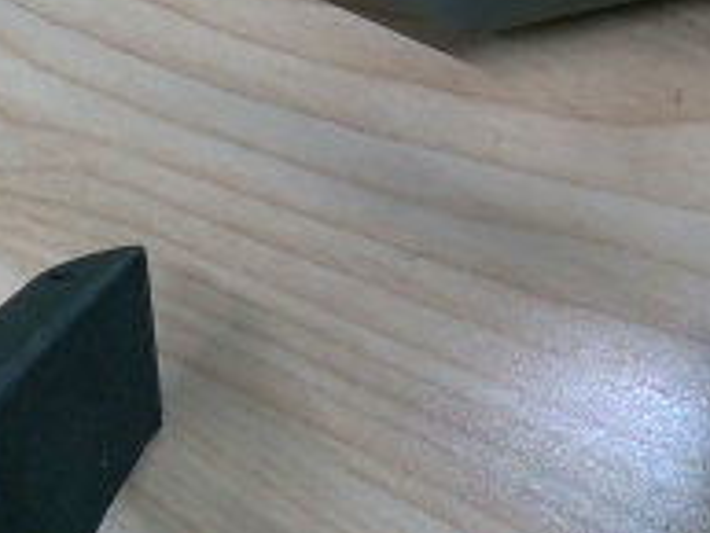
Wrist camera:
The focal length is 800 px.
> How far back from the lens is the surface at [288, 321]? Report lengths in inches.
~6.0 in.
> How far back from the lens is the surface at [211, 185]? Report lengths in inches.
~6.7 in.
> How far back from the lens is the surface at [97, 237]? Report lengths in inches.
~6.5 in.
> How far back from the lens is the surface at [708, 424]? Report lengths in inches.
~5.5 in.
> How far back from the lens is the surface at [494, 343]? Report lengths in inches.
~5.9 in.
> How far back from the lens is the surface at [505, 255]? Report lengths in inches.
~6.2 in.
